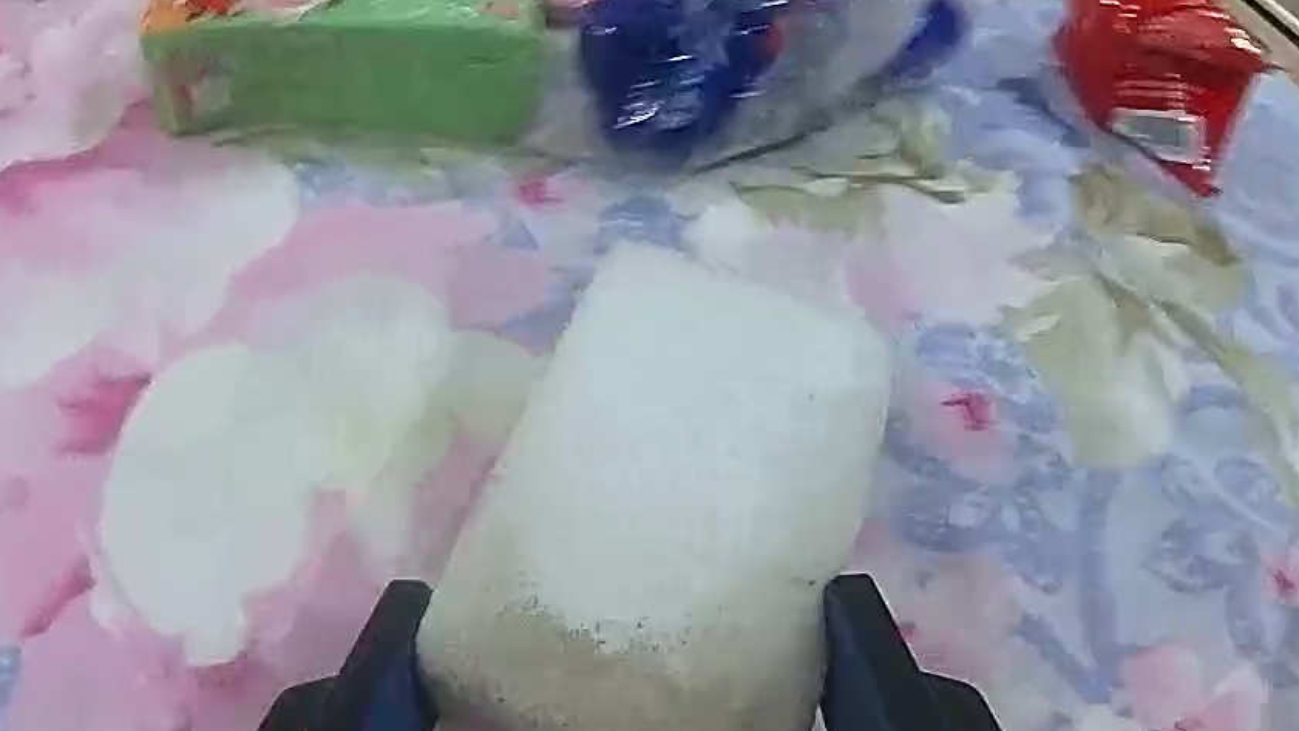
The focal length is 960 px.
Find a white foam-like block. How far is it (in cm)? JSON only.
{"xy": [620, 637], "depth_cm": 10.5}
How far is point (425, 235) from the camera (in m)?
0.18
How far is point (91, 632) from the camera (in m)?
0.12
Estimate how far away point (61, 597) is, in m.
0.12
